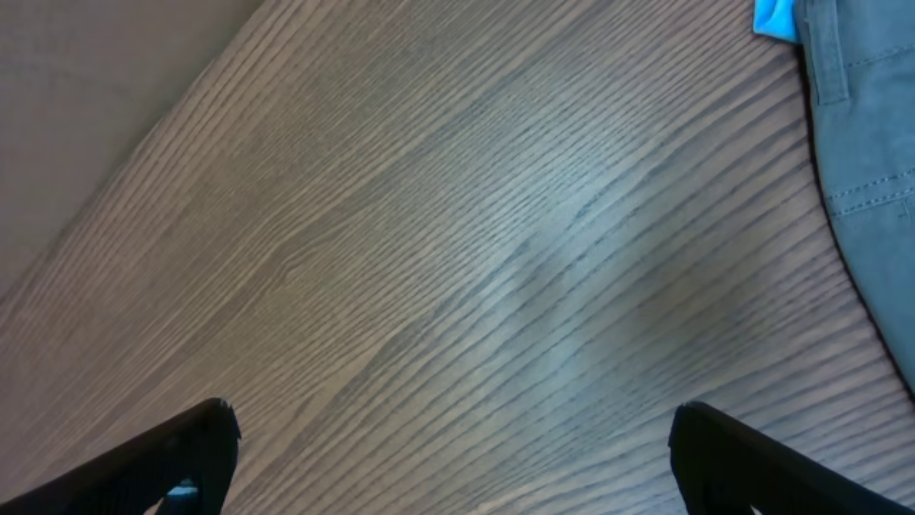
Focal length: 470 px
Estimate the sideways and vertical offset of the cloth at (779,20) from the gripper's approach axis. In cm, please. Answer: 16 centimeters right, then 8 centimeters up
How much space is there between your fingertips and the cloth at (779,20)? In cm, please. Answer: 26 centimeters
